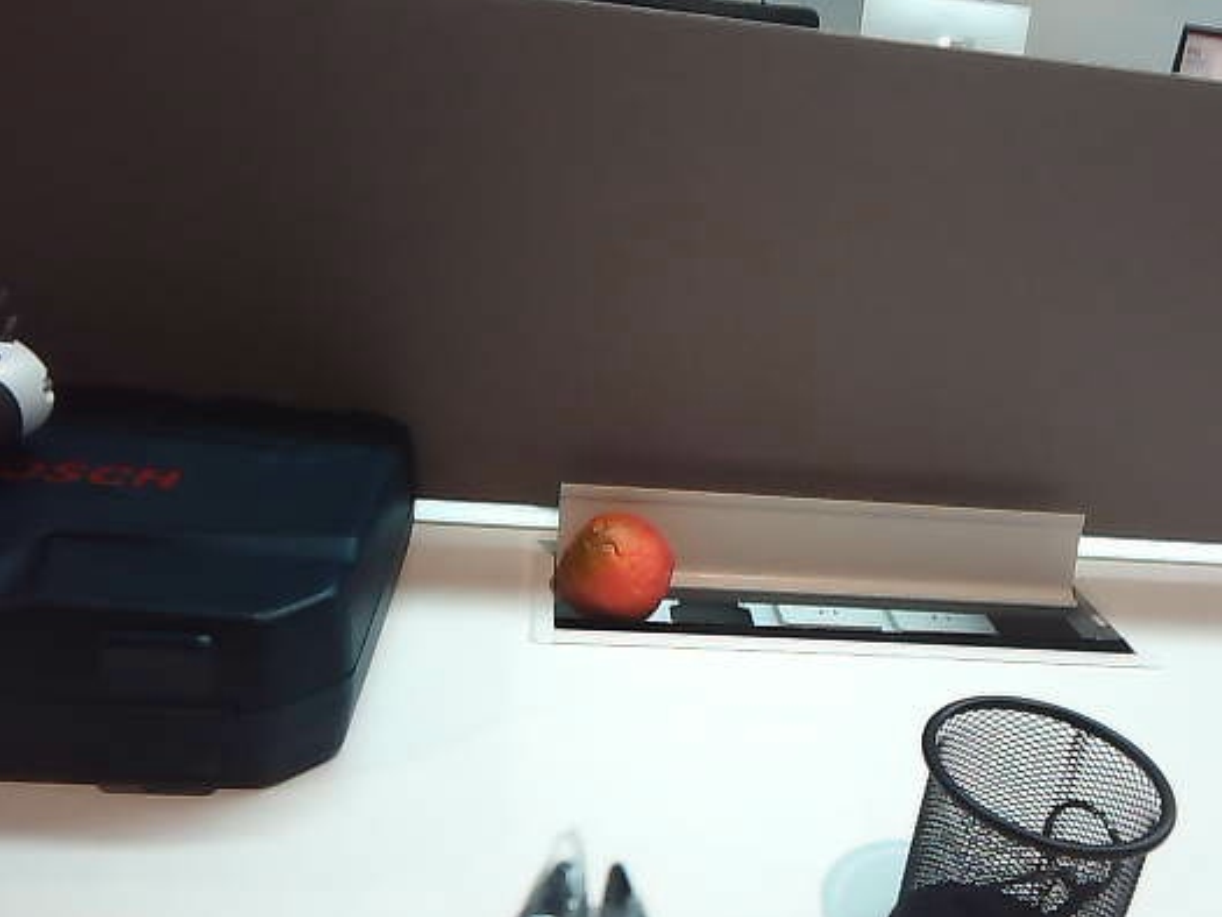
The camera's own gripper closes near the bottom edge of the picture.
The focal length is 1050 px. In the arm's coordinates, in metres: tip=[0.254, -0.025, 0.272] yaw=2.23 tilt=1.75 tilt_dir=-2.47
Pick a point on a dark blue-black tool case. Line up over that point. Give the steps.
Dark blue-black tool case: pixel (159, 587)
Where the gripper would land: below the picture
Offset right in the picture ≈ -0.209 m
Offset up in the picture ≈ 0.335 m
Picture right, in the arm's axes = (cos(yaw), sin(yaw)) = (cos(2.23), sin(2.23)) = (-0.612, 0.790)
Picture up, in the arm's axes = (-sin(yaw), cos(yaw)) = (-0.790, -0.612)
Move = offset right · picture right + offset up · picture up = -0.209 · (-0.612, 0.790) + 0.335 · (-0.790, -0.612) = (-0.137, -0.370) m
Target = tip + move = (0.254, -0.025) + (-0.137, -0.370) = (0.117, -0.395) m
Distance to move = √((-0.137)² + (-0.370)²) = 0.395 m
Lined up before moving (within 0.02 m)? 0.395 ≥ 0.02, so no
